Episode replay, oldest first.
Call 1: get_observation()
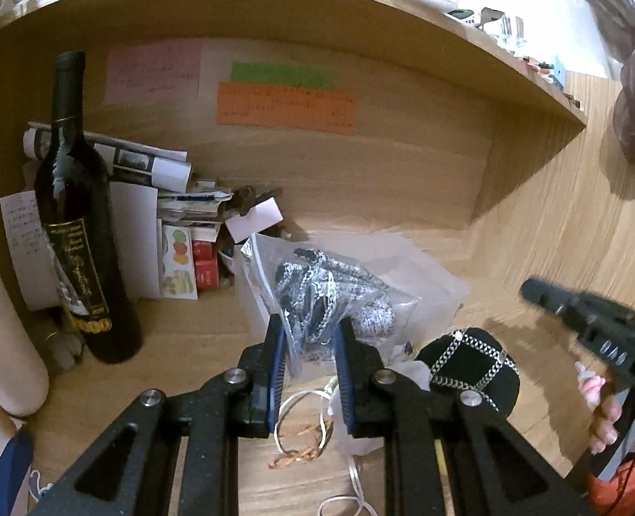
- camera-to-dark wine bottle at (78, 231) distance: 155mm
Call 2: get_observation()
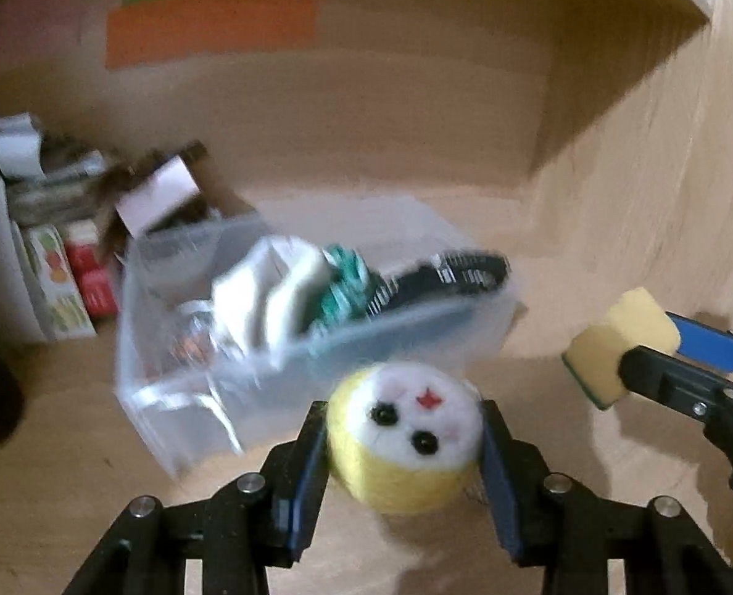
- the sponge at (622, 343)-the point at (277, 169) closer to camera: the sponge at (622, 343)
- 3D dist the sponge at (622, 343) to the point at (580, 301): 269mm
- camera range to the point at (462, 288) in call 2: 213mm
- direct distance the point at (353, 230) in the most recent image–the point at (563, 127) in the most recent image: 314mm
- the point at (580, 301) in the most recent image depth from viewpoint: 369mm
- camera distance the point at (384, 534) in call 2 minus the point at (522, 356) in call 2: -121mm
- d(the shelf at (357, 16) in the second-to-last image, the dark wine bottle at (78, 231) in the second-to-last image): 291mm
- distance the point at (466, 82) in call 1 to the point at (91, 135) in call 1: 508mm
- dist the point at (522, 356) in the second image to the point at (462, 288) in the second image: 121mm
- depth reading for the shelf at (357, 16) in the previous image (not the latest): 178mm
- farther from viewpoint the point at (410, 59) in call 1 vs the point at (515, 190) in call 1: the point at (515, 190) in call 1
